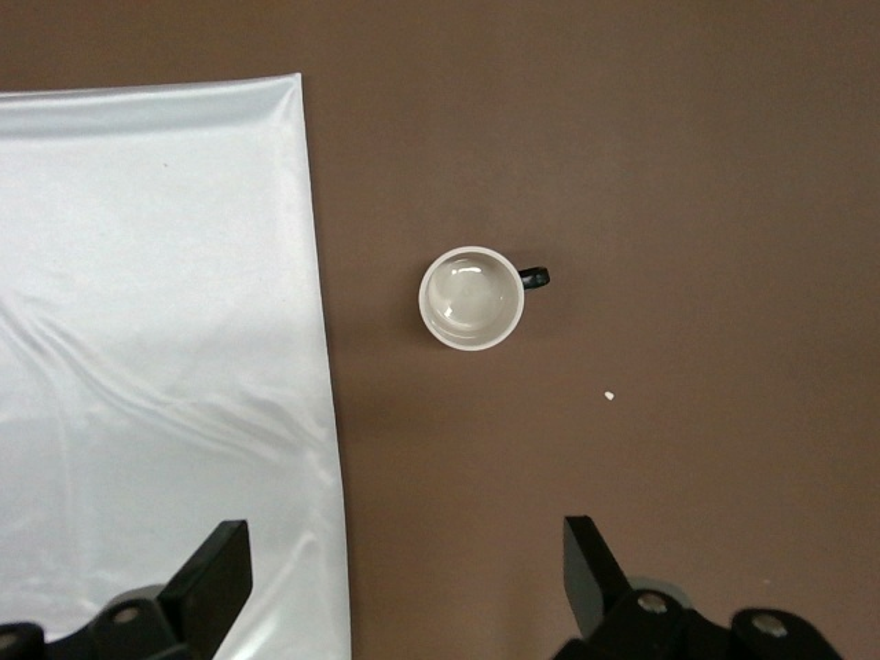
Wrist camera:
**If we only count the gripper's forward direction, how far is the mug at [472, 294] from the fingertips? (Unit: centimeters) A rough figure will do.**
40 centimeters

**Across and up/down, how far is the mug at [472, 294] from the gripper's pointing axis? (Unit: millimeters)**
right: 45 millimeters and up: 53 millimeters

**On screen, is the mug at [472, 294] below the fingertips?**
no

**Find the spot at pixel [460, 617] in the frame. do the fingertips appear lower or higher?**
higher

